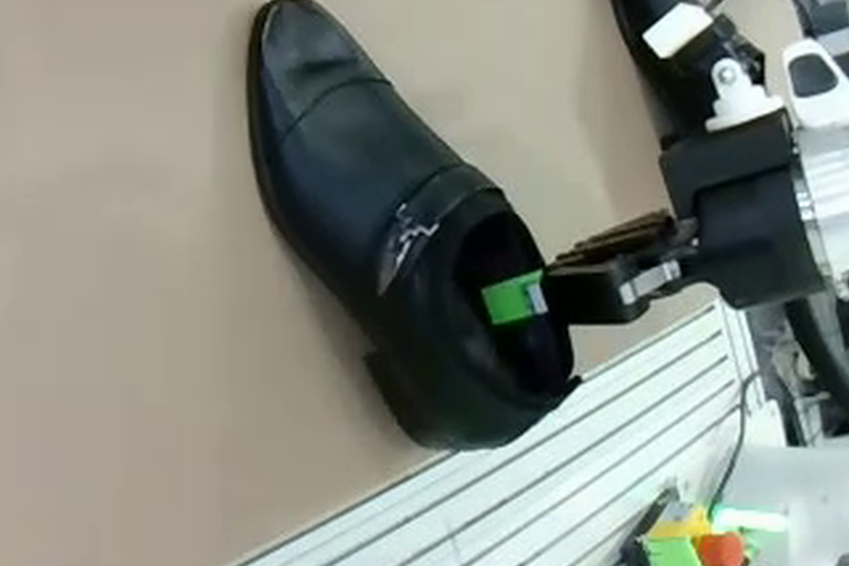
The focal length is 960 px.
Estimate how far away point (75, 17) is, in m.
0.46
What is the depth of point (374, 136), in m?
0.50
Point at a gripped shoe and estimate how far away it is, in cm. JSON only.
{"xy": [382, 234], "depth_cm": 48.8}
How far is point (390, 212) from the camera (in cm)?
48.8
